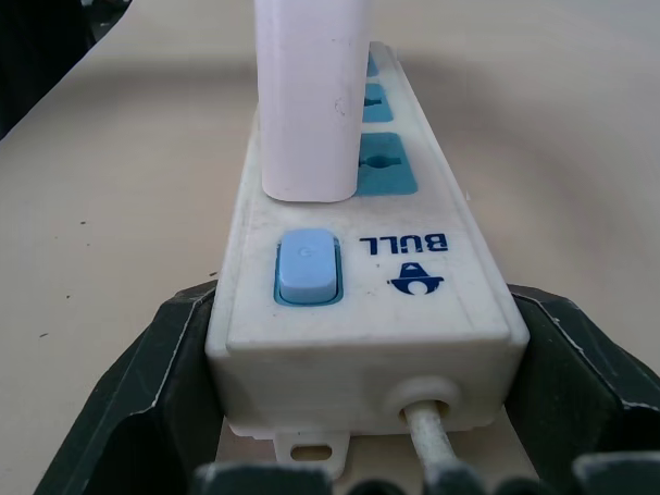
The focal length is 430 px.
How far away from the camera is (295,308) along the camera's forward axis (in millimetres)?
74

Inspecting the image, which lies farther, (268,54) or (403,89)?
(403,89)

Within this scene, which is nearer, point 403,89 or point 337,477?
point 337,477

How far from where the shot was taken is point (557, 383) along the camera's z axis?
6.7 centimetres

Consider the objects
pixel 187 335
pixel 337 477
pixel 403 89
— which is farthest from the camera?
pixel 403 89

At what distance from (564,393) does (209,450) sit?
0.190ft

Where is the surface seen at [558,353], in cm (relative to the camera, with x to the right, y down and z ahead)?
(3.6, 1.7, 6.7)

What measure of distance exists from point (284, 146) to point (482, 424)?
0.068 m

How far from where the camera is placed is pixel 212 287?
86mm

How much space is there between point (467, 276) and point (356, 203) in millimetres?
29

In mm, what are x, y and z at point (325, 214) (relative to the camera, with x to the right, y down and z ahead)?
(-1, -7, 93)

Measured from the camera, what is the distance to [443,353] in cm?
7.1

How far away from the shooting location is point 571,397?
2.53 inches

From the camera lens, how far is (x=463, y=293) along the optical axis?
76 millimetres

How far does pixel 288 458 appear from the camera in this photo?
0.292 ft

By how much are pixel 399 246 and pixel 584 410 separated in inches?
1.60

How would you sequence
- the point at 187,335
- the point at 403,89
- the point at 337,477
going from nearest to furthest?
the point at 187,335 < the point at 337,477 < the point at 403,89

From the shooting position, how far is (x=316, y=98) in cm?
8.2

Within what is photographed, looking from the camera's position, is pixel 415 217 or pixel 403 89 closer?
pixel 415 217

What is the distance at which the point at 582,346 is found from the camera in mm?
65

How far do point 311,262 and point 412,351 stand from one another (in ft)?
0.077

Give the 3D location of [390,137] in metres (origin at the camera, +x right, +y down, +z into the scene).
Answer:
(0.017, -0.031, 0.120)
